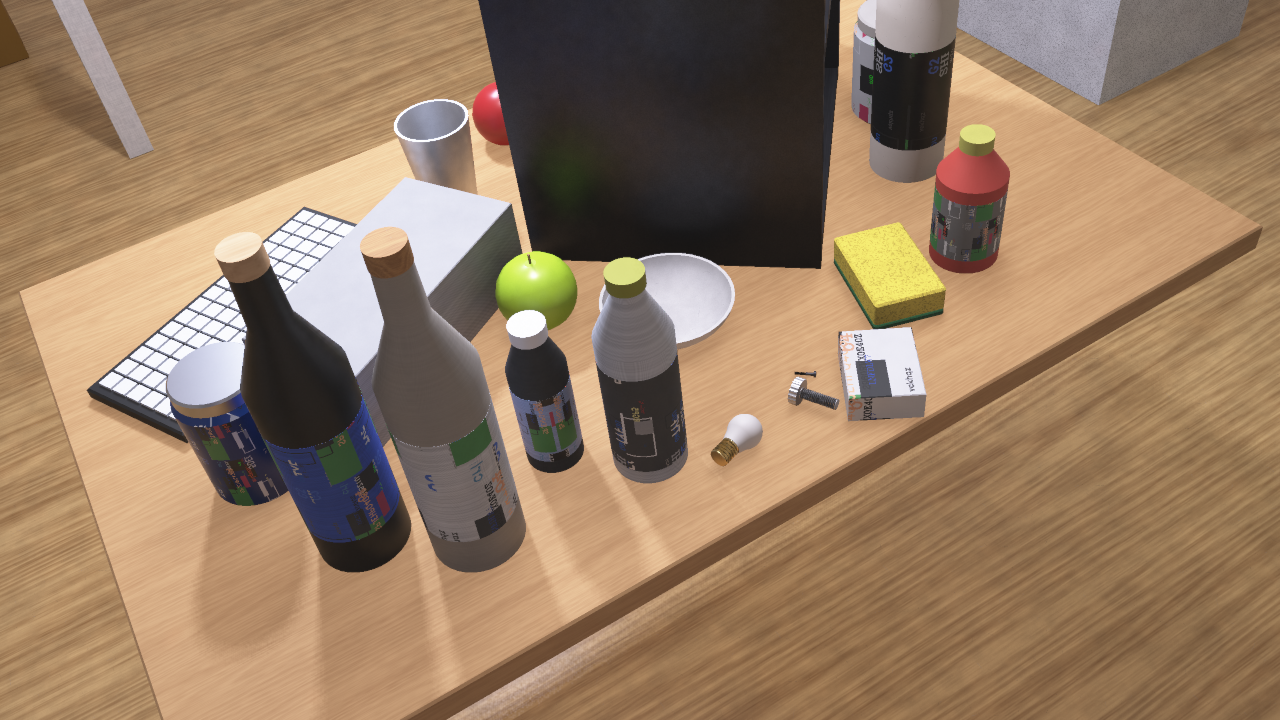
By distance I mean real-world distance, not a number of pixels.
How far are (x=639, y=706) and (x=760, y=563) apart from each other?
0.283 meters

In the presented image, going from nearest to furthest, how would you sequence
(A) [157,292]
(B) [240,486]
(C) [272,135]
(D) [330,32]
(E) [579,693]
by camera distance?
(B) [240,486] < (A) [157,292] < (E) [579,693] < (C) [272,135] < (D) [330,32]

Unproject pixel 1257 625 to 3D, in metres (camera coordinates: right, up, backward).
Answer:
(0.829, -0.357, -1.563)

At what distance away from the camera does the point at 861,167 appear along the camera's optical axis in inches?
48.19

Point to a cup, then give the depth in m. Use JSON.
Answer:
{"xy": [440, 153], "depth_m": 1.157}

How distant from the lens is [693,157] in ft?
3.442

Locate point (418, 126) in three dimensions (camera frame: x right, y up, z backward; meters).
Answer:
(-0.229, 0.242, -1.204)

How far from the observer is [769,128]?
39.91 inches

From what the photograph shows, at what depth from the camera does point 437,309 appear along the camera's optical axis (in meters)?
1.028

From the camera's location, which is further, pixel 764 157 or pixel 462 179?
pixel 462 179

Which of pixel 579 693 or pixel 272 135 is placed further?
pixel 272 135

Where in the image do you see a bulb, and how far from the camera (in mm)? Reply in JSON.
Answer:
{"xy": [738, 438], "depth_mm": 945}

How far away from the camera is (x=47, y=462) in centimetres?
200.6

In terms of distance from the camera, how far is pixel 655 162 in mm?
1060

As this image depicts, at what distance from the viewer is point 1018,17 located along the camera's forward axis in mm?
2519

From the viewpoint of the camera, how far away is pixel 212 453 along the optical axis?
0.923 m

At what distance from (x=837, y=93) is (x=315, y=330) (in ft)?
2.459

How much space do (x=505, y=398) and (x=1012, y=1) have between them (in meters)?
1.921

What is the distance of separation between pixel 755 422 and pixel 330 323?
37.2cm
